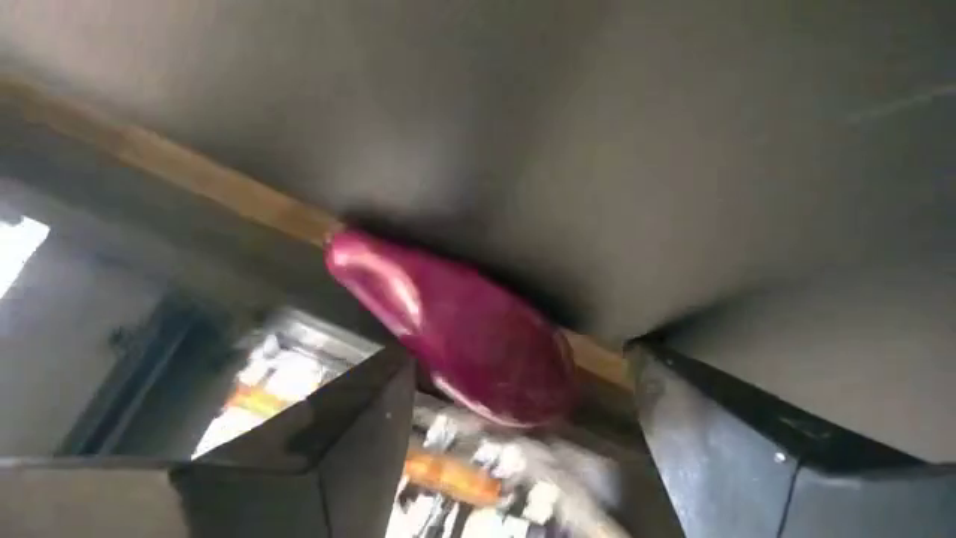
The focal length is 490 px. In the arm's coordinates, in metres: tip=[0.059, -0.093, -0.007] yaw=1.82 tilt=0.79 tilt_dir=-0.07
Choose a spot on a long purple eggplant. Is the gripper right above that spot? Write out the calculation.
Long purple eggplant: at (493, 351)
Going straight down, the gripper lands at: (526, 358)
Gap right in the image ~ -0.006 m
Gap up in the image ~ 0.013 m
Image right, in the arm's axes = (cos(yaw), sin(yaw)) = (cos(1.82), sin(1.82)) = (-0.247, 0.969)
Image up, in the arm's axes = (-sin(yaw), cos(yaw)) = (-0.969, -0.247)
Move = gap right * image right + gap up * image up = -0.006 * (-0.247, 0.969) + 0.013 * (-0.969, -0.247) = (-0.011, -0.009) m
Target = tip + move = (0.059, -0.093) + (-0.011, -0.009) = (0.048, -0.102) m
Distance to move = sqrt((-0.011)**2 + (-0.009)**2) = 0.014 m
Lined up (within 0.02 m)? 0.014 < 0.02, so yes
